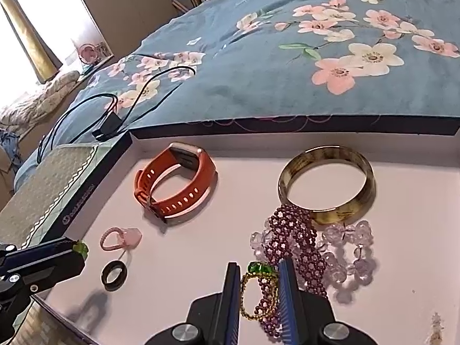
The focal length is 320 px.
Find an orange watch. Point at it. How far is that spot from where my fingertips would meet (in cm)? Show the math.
Where the fingertips would meet: at (259, 281), depth: about 12.9 cm
Orange watch: at (192, 158), depth: about 24.0 cm
Forward = object depth - fingertip depth = 24.0 - 12.9 = 11.1 cm
Right of the fingertips: about -5.0 cm
Down from the fingertips: about -6.3 cm
Straight-line distance = sqrt(forward^2 + right^2 + down^2) = sqrt(11.1^2 + (-5.0)^2 + (-6.3)^2) = 13.7 cm
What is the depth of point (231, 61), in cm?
52.1
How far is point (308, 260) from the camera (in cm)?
15.8
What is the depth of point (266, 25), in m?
0.586
